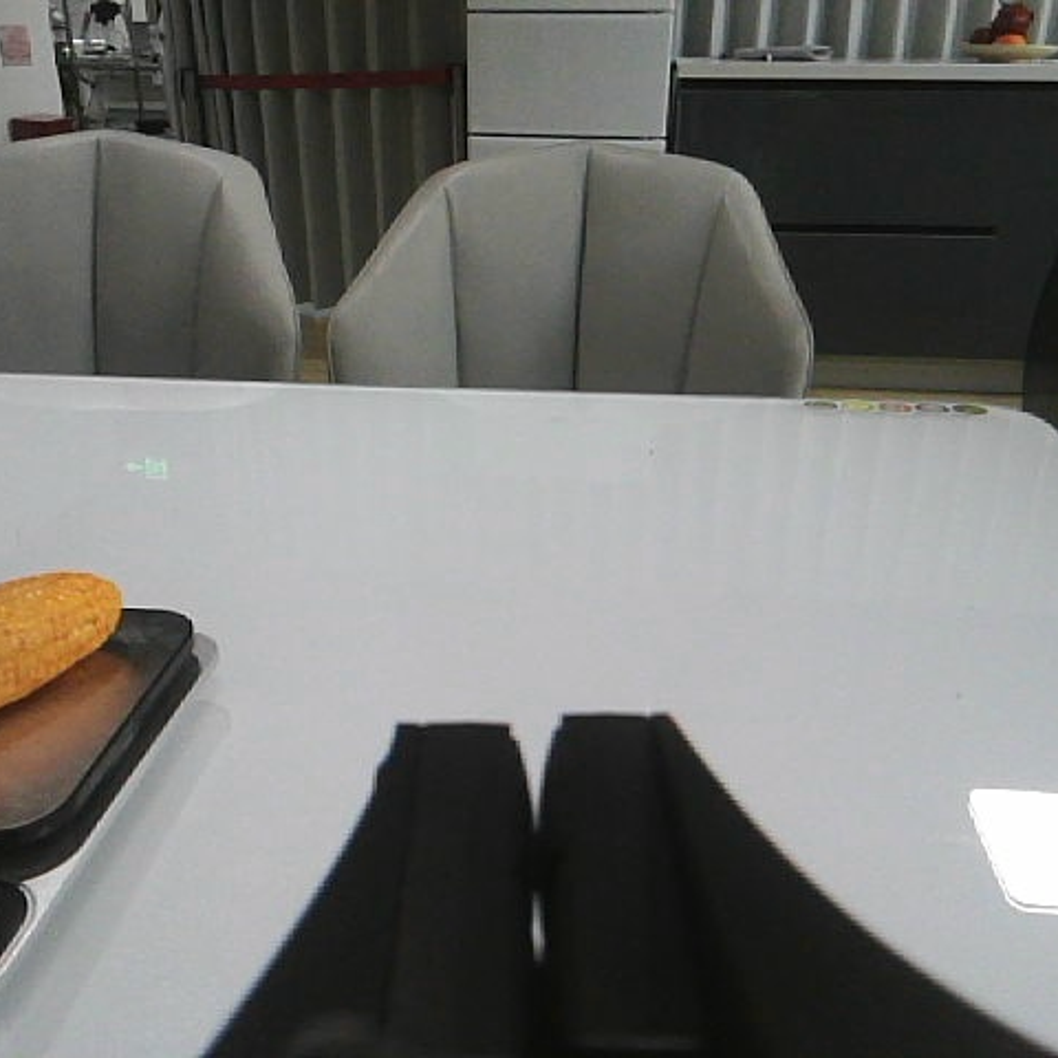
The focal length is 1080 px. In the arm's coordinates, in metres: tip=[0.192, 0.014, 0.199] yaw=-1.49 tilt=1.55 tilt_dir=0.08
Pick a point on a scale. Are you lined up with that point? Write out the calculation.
Scale: pixel (34, 781)
Spot straight below the gripper: (537, 801)
Offset right in the image: about -0.165 m
Offset up in the image: about 0.204 m
Image right, in the arm's axes = (cos(yaw), sin(yaw)) = (cos(-1.49), sin(-1.49)) = (0.081, -0.997)
Image up, in the arm's axes = (-sin(yaw), cos(yaw)) = (0.997, 0.081)
Move = offset right * image right + offset up * image up = -0.165 * (0.081, -0.997) + 0.204 * (0.997, 0.081) = (0.190, 0.181) m
Goal = tip + move = (0.192, 0.014) + (0.190, 0.181) = (0.382, 0.195) m
Distance to move = sqrt(0.190^2 + 0.181^2) = 0.262 m
Lined up (within 0.02 m)? 0.262 >= 0.02, so no
